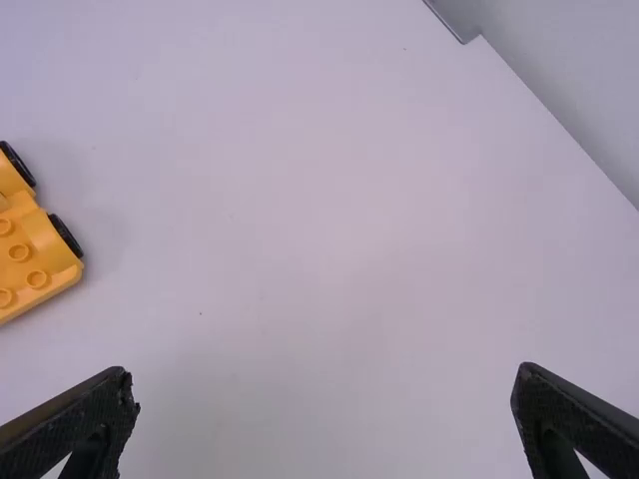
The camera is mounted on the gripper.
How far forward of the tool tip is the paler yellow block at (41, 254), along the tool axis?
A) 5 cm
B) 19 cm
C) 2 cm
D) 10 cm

D

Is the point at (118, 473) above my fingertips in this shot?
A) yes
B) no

B

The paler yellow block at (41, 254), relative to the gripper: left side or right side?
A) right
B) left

B

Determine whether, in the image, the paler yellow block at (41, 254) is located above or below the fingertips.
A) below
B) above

B

